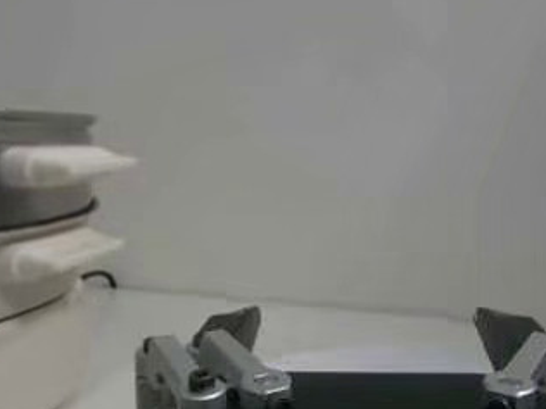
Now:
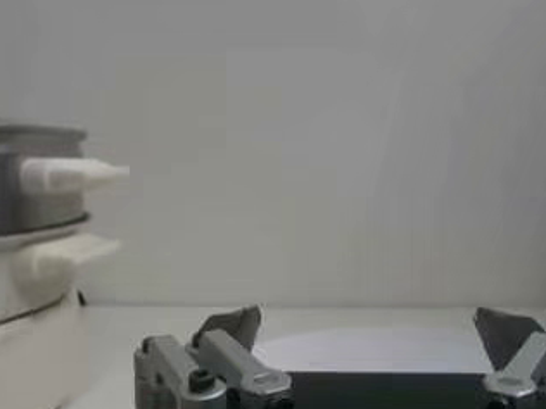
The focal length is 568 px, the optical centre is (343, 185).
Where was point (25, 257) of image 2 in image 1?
[4, 258]
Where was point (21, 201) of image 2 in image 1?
[5, 195]
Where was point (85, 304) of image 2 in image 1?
[116, 287]
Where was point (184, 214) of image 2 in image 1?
[220, 200]
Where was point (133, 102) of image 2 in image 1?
[172, 80]
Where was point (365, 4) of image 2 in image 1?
out of view
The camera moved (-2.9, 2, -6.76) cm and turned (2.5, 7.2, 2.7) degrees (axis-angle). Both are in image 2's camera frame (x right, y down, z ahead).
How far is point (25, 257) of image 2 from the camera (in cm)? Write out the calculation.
In image 1: (4, 258)
Lens distortion: small
Corrected for the turn = (4, 258) rotated by (-2.5, -7.2, -2.7) degrees = (-99, 310)
Disparity in x = -99 − 25 = -124 px
Pixels from centre = -99 − 343 = -442 px
Depth = (focal length × move right − pixels from centre × move ahead) ÷ disparity = (568 × (-2.9) − (-442) × (-6.76)) ÷ (-124) = (-1647.2 − 2987.92) ÷ (-124) = -4635.12 ÷ (-124) = 37.4 cm
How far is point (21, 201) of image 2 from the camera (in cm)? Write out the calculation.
In image 1: (5, 195)
Lens distortion: small
Corrected for the turn = (5, 195) rotated by (-2.5, -7.2, -2.7) degrees = (-99, 241)
Disparity in x = -99 − 21 = -120 px
Pixels from centre = -99 − 343 = -442 px
Depth = (focal length × move right − pixels from centre × move ahead) ÷ disparity = (568 × (-2.9) − (-442) × (-6.76)) ÷ (-120) = (-1647.2 − 2987.92) ÷ (-120) = -4635.12 ÷ (-120) = 38.6 cm
